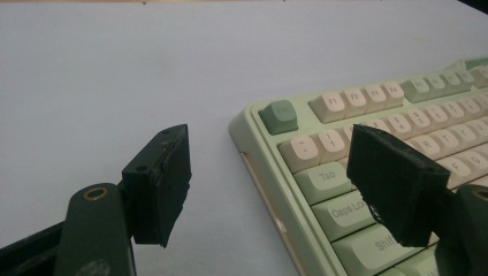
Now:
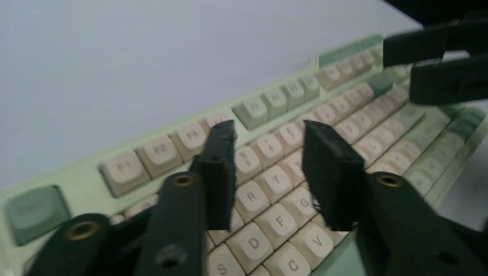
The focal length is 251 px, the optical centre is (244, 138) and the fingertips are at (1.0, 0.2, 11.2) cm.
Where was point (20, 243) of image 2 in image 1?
[272, 132]
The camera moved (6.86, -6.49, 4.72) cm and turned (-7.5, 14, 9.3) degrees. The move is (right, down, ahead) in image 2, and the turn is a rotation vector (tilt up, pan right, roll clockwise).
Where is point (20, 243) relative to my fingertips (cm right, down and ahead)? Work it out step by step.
Same point in image 1: (272, 132)
Lens distortion: small
Without the rotation = (272, 132) rotated by (7.5, -14, -9.3) degrees = (206, 99)
Disparity in x = 206 - 20 = 186 px
Pixels from centre = 206 - 244 = -38 px
Depth = (focal length * move right - pixels from centre * move ahead) / disparity = (251 * 6.86 - (-38) * 4.72) / 186 = (1721.86 - (-179.36)) / 186 = 1901.22 / 186 = 10.2 cm
Right of the camera = (x - centre x) * depth / focal length = (20 - 244) * 10.2 / 251 = -9.1 cm
Down from the camera = (y - centre y) * depth / focal length = (243 - 138) * 10.2 / 251 = 4.3 cm
Offset = (right, down, depth) - fingertips = (-9.1, 4.3, 10.2) - (1.0, 0.2, 11.2) = (-10.1, 4.1, -1.0) cm
Between the fingers? no
